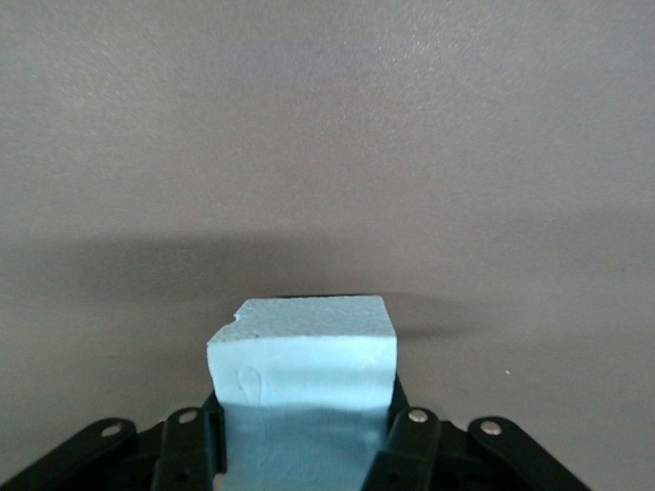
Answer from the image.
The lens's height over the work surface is 17.3 centimeters.
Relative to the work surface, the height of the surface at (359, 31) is 0.0 centimeters.
